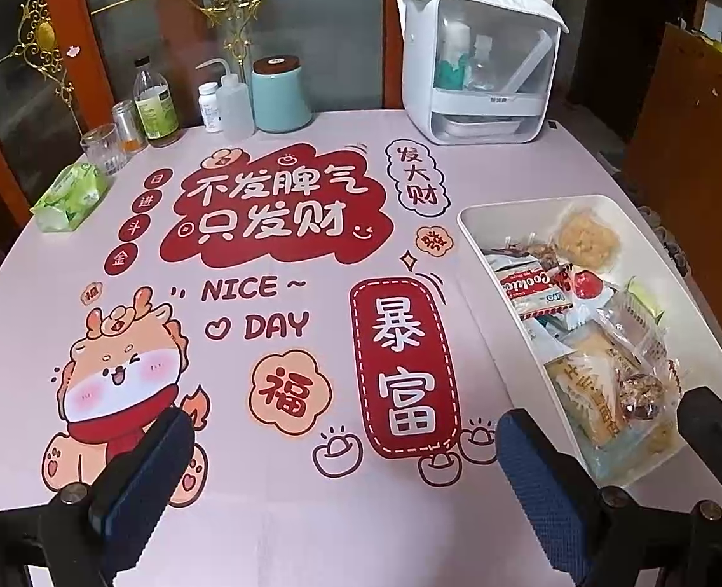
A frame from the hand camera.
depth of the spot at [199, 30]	606 millimeters
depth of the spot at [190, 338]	402 millimeters
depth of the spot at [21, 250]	509 millimeters
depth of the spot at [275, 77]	603 millimeters
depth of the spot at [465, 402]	359 millimeters
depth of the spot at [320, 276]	460 millimeters
